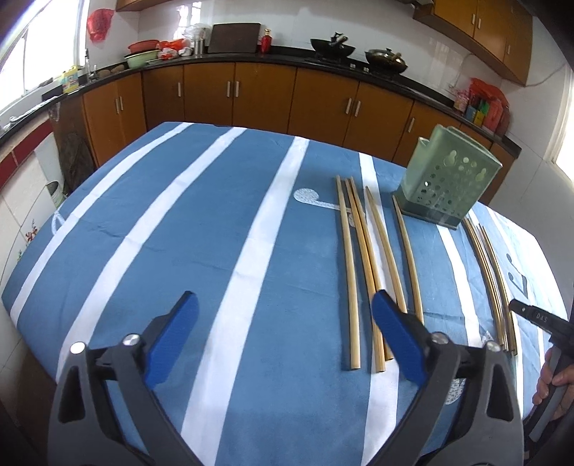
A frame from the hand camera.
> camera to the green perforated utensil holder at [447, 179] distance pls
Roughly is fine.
0.23 metres
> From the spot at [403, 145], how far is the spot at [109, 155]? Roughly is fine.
1.97 metres
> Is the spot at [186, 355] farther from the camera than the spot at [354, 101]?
No
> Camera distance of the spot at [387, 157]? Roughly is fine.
1.34 metres
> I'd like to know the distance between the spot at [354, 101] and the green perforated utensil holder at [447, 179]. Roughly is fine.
1.15 metres
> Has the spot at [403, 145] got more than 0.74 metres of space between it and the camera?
Yes
